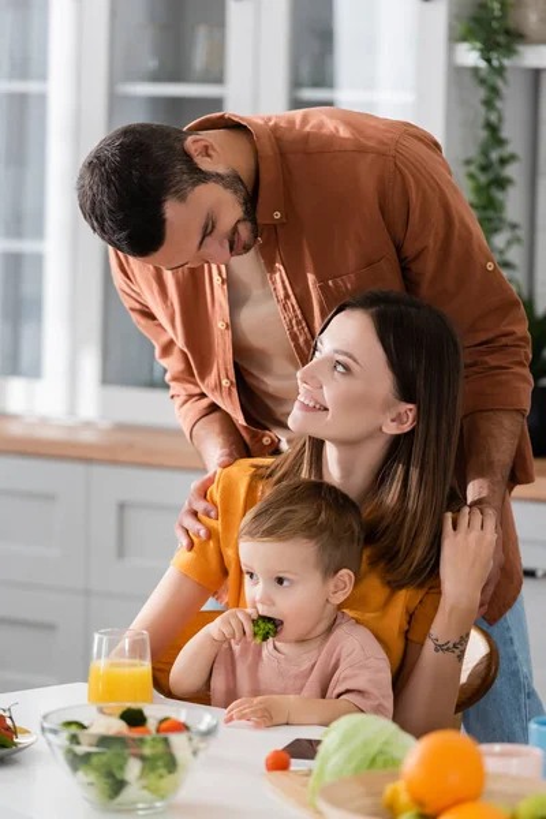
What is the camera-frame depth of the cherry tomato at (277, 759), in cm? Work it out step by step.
Edge pixels: (264, 761), (290, 761)
True span across the view: about 3.3 cm
Apparent span = 290 - 264 = 26 px
Focal length: about 2380 px
Depth = focal length * true span / apparent span = 2380 * 3.3 / 26 = 302.1 cm
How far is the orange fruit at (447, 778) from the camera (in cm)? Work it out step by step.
Edge pixels: (439, 730), (439, 815)
True span across the view: about 9.6 cm
Apparent span = 815 - 730 = 85 px
Depth = focal length * true span / apparent span = 2380 * 9.6 / 85 = 268.8 cm
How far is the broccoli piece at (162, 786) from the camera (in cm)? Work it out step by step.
Edge pixels: (142, 785), (182, 782)
True span across the view: about 4.9 cm
Apparent span = sqrt((182 - 142)^2 + (785 - 782)^2) = 40 px
Depth = focal length * true span / apparent span = 2380 * 4.9 / 40 = 291.6 cm
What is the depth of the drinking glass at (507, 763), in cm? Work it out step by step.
Edge pixels: (482, 757), (543, 762)
True span across the view: about 7.1 cm
Apparent span = sqrt((543 - 482)^2 + (762 - 757)^2) = 61 px
Depth = focal length * true span / apparent span = 2380 * 7.1 / 61 = 277.0 cm
